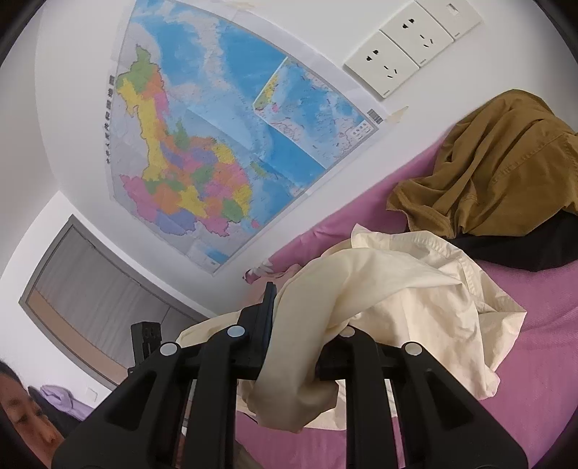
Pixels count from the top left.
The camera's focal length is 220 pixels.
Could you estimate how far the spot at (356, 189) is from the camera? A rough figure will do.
16 in
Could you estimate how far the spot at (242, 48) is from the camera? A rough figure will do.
10 in
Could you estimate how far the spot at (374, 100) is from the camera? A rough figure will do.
11 in
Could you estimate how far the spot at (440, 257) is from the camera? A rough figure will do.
8 in
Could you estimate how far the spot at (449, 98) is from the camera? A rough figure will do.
9 in
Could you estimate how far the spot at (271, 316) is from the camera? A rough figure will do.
3 in
